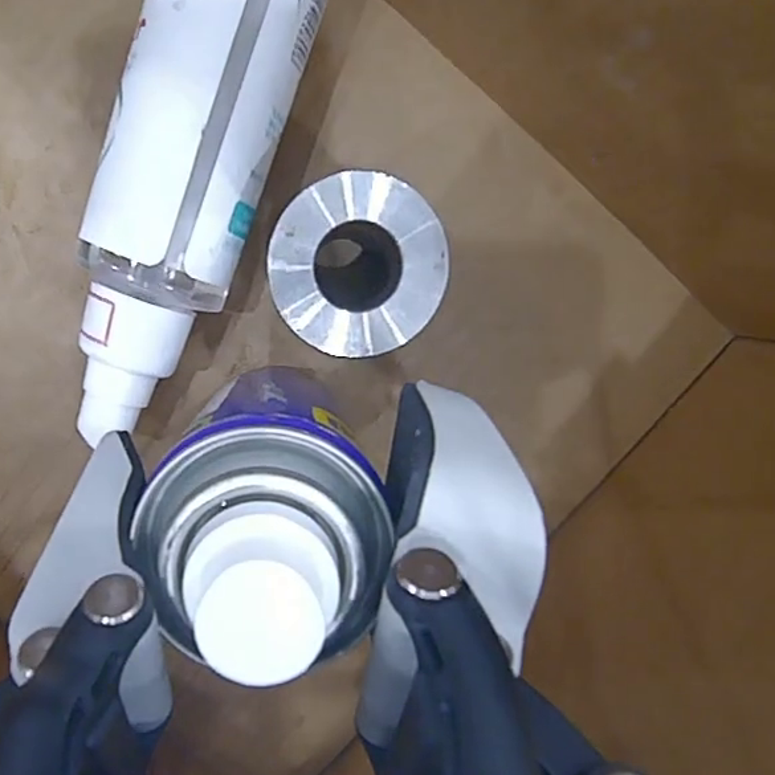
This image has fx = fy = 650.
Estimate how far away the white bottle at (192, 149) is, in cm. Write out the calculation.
True size: about 3.7 cm
Opposite edges: (108, 123), (269, 174)
Size in the image = sqrt((269 - 108)^2 + (174 - 123)^2) = 169 px
Distance = focal length * true size / size in the image = 650 * 3.7 / 169 = 14.2 cm
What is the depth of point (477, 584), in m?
0.092
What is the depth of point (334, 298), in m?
0.177
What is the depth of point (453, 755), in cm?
6.7
